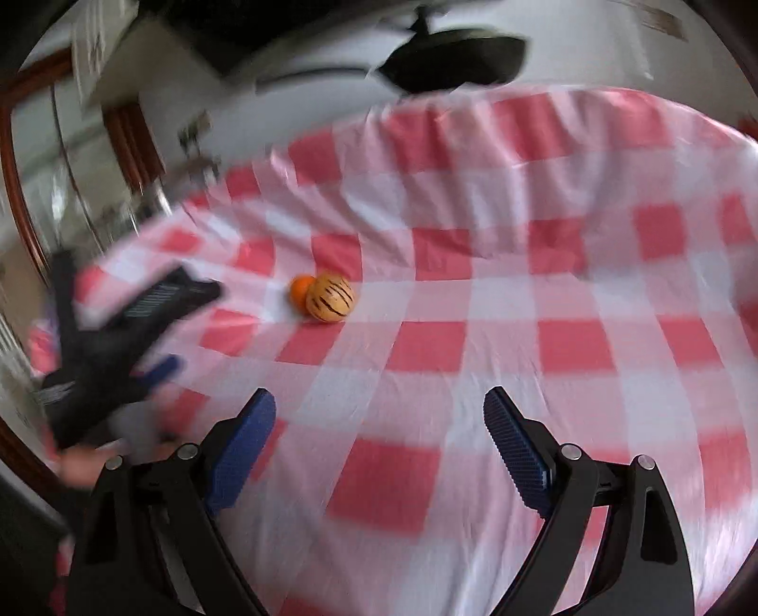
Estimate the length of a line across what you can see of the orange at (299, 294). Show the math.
True span ≈ 3.7 cm
Edge pixels: (296, 309), (304, 274)
Apparent span = sqrt((304 - 296)^2 + (309 - 274)^2) = 36 px
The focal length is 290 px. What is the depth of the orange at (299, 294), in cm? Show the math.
Distance from the camera = focal length * true span / apparent span = 290 * 3.7 / 36 = 29.8 cm
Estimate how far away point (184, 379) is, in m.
0.276
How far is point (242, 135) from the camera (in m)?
0.860
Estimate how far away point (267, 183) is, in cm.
28.6
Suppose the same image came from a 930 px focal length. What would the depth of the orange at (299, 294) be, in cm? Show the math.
Distance from the camera = focal length * true span / apparent span = 930 * 3.7 / 36 = 95.6 cm
